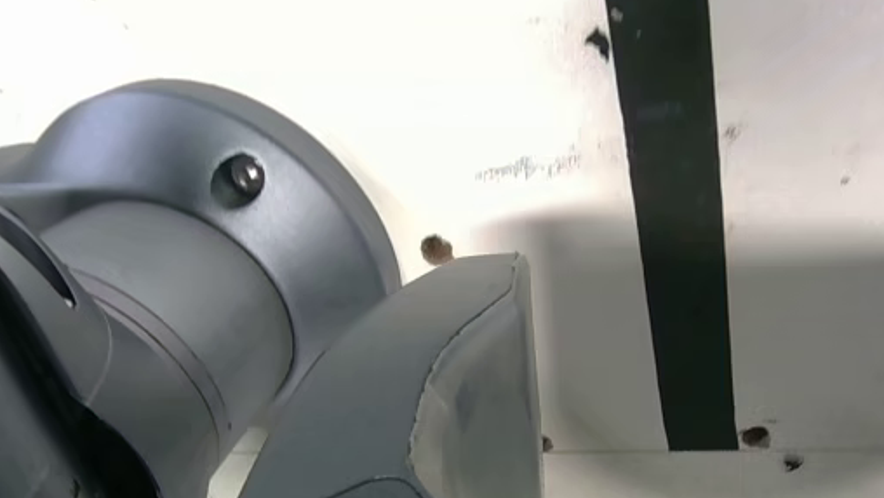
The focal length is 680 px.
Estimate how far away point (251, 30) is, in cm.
15.5
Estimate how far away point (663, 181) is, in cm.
15.7
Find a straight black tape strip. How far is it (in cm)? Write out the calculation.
Position in the image: (670, 166)
Opposite edges: (630, 181), (718, 171)
Size in the image = √((718 − 630)² + (181 − 171)²) = 89 px
Real size ≈ 2.0 cm
Distance from the camera = focal length × real size / size in the image = 680 × 2.0 / 89 = 15.3 cm
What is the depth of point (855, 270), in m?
0.159
